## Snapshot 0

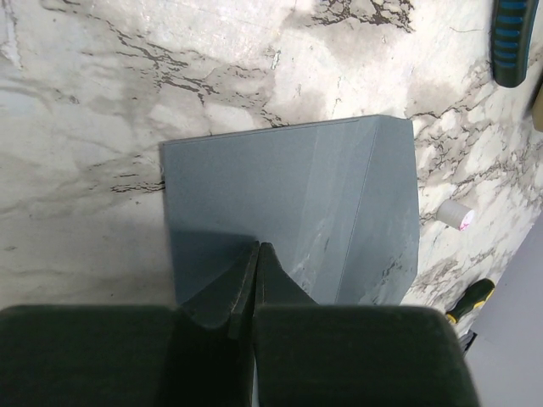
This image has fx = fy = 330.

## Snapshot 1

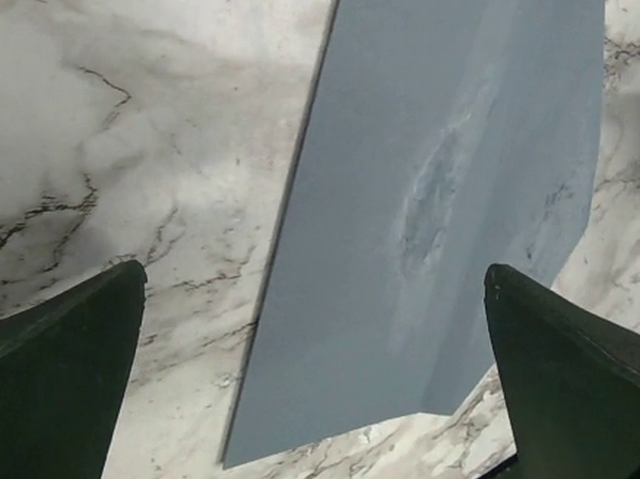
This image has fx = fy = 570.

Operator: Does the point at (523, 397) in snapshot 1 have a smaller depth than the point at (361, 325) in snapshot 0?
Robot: Nope.
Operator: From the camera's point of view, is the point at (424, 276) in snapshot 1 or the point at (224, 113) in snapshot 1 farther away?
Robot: point at (424, 276) in snapshot 1
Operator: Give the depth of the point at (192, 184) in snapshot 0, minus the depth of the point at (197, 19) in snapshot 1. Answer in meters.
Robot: -0.029
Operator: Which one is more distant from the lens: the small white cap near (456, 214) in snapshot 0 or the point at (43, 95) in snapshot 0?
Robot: small white cap near (456, 214) in snapshot 0
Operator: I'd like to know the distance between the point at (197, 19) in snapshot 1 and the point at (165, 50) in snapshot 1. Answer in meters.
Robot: 0.012
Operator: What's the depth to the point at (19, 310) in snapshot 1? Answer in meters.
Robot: 0.152
